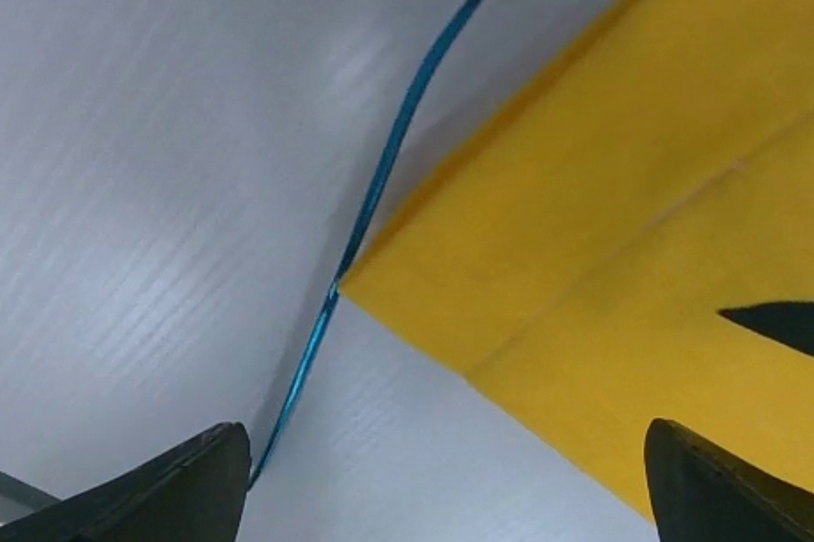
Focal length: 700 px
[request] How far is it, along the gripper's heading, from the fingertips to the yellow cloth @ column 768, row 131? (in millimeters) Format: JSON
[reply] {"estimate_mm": 39}
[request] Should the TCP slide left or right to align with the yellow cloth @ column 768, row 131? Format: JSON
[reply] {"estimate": "right"}
